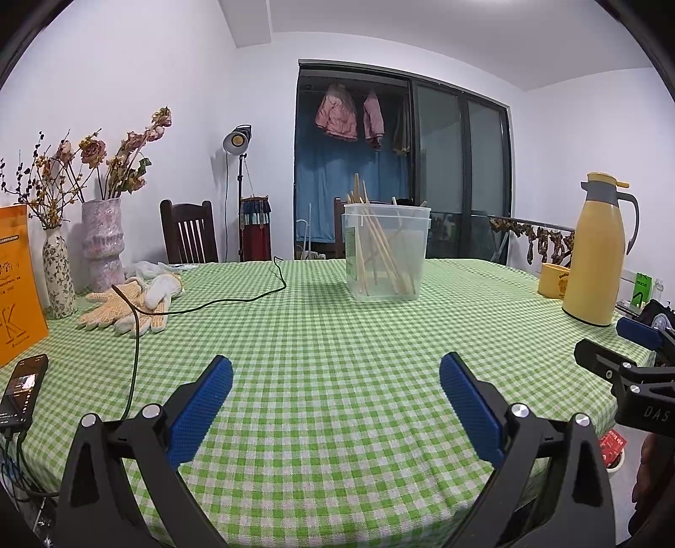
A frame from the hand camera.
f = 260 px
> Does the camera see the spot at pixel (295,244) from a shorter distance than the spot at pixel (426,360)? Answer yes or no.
no
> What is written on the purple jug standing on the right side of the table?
The jug is yellow, not purple, and no writing is visible on it.
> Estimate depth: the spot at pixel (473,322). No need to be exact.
It's roughly 38 cm from the lens.
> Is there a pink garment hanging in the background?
Yes, there is.
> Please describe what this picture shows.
The picture shows a room with a table covered by a checked cloth, on which stand vases of dried flowers, gloves, a clear plastic container holding thin sticks, and a jug, with dark gripper jaws in the foreground.
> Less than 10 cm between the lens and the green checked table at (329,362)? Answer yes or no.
no
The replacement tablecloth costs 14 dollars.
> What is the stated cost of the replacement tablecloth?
14 dollars.
